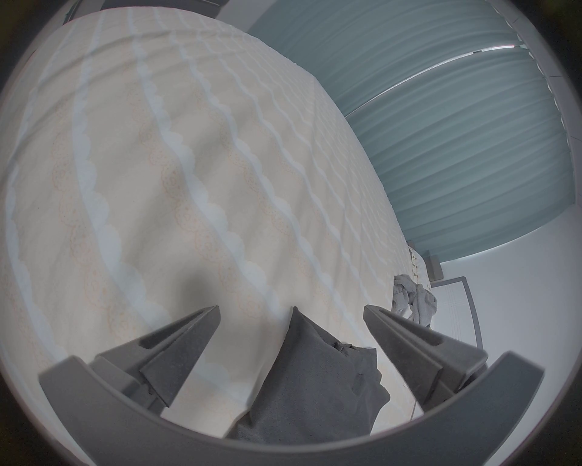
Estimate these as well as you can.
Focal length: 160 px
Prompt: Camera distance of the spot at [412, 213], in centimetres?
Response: about 123.1 cm

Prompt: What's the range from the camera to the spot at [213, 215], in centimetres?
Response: about 11.8 cm

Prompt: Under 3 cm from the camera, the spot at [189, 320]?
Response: no

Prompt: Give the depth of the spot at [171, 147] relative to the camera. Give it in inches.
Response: about 4.0 in

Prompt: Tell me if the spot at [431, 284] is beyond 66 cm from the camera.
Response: yes

